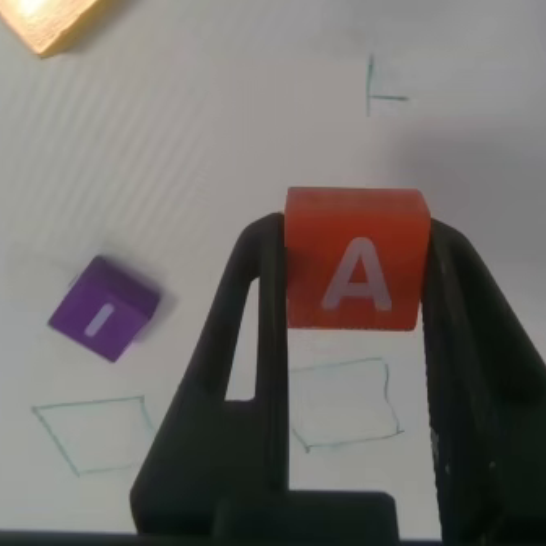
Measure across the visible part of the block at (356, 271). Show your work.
True size ≈ 3.2 cm
Endpoints: (355, 328), (358, 188)
Size in the image = sqrt((358 - 355)^2 + (328 - 188)^2) = 140 px
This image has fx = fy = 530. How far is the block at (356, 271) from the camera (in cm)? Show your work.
Distance = focal length * true size / size in the image = 530 * 3.2 / 140 = 12.1 cm
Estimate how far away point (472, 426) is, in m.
0.075
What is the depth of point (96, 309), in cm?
19.3
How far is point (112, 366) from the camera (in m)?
0.226
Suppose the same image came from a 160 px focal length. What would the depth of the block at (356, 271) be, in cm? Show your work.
Distance = focal length * true size / size in the image = 160 * 3.2 / 140 = 3.7 cm
